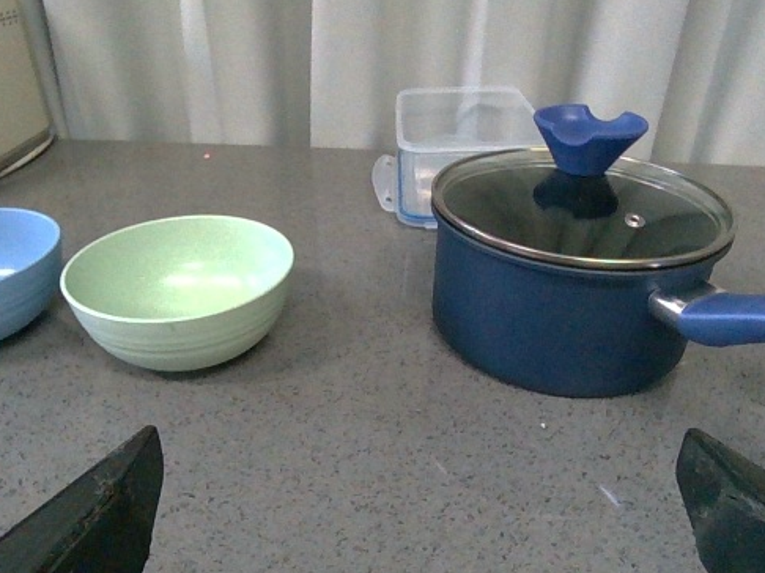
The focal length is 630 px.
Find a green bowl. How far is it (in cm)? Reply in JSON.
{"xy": [175, 295], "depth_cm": 42.4}
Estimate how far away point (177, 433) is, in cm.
32.7
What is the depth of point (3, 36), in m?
0.655
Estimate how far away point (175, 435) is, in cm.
32.6
